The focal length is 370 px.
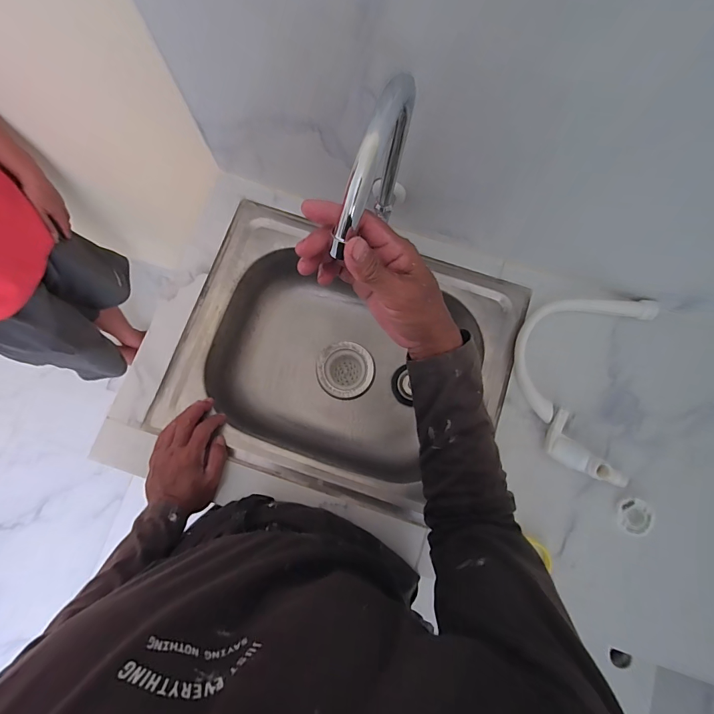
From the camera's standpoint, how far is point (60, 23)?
75.6cm

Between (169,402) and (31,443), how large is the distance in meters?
1.379

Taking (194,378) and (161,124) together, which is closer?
(194,378)

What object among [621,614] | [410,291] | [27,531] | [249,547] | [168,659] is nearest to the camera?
[168,659]

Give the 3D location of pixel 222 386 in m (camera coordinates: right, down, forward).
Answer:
(-0.246, 0.053, 0.679)

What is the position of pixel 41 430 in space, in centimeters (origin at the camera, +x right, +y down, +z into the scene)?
(-126.1, 29.3, 148.6)

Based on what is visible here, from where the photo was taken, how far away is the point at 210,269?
606 millimetres

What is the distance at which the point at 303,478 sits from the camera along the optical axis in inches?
21.75

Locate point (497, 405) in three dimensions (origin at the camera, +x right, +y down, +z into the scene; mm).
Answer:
(216, 75, 574)

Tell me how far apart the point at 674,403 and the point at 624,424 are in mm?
76

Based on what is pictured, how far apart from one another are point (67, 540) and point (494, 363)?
67.95 inches

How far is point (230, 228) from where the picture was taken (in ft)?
2.061

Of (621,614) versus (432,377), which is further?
(621,614)

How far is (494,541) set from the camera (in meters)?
0.345

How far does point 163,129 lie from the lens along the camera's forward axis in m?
1.022

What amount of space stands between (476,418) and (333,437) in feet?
1.215

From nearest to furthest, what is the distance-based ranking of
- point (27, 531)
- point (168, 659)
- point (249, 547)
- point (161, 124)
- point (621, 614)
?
point (168, 659)
point (249, 547)
point (621, 614)
point (161, 124)
point (27, 531)

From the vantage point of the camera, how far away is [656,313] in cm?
57.1

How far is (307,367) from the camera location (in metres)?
0.711

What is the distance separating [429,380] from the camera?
36.8cm

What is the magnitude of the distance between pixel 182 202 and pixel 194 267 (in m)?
0.748

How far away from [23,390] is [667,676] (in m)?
2.136

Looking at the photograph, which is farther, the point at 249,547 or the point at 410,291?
the point at 249,547
